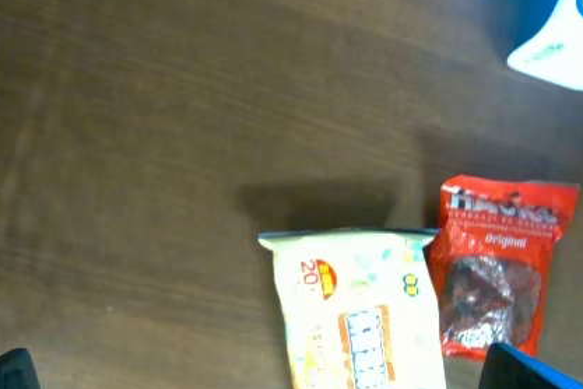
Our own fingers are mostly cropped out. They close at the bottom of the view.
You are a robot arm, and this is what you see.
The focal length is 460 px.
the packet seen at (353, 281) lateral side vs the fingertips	right
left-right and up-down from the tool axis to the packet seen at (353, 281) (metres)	right: 0.068, down: 0.125
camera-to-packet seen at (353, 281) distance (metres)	0.342
